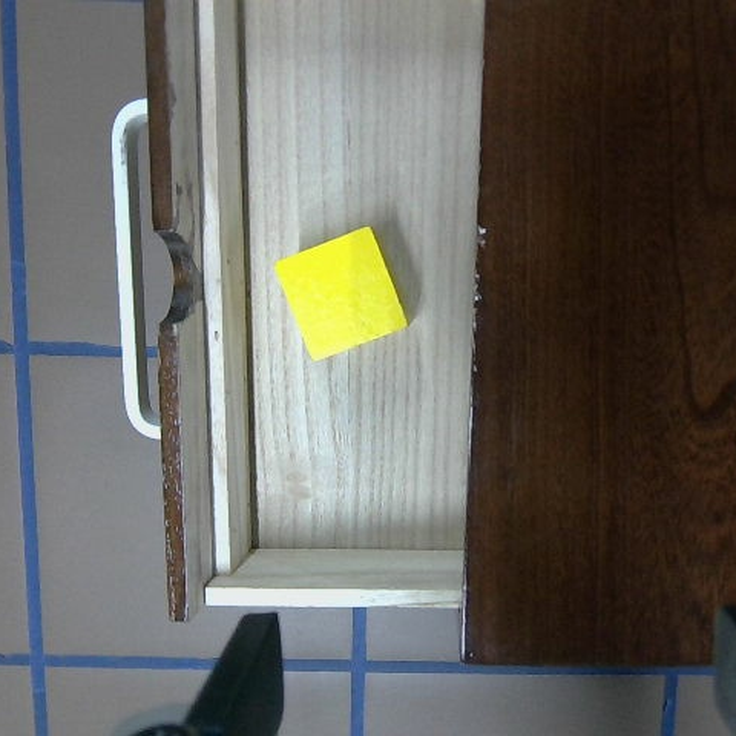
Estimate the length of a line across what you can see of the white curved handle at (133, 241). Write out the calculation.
Real size: about 16.0 cm
Edge pixels: (128, 103), (142, 433)
Apparent size = sqrt((142 - 128)^2 + (433 - 103)^2) = 330 px
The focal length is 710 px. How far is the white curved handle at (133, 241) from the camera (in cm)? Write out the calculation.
Depth = focal length * real size / apparent size = 710 * 16.0 / 330 = 34.4 cm
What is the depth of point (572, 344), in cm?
29.8
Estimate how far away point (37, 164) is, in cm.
48.9
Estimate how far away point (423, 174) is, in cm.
37.2
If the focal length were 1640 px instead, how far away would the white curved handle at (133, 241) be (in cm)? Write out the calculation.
Depth = focal length * real size / apparent size = 1640 * 16.0 / 330 = 79.5 cm
